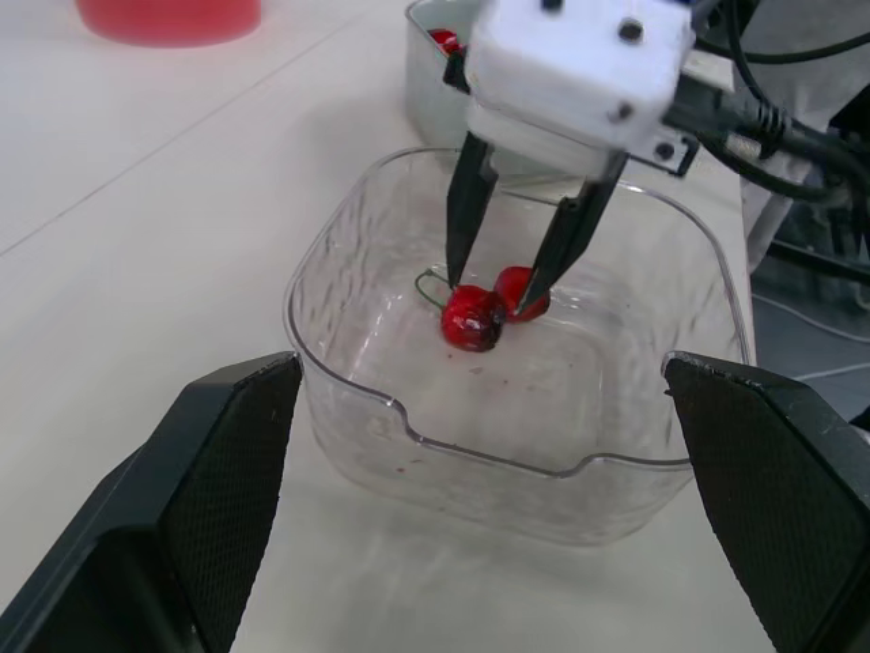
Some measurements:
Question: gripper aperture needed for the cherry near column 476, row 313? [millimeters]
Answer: 29 mm

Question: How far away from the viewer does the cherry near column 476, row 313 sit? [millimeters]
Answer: 252 mm

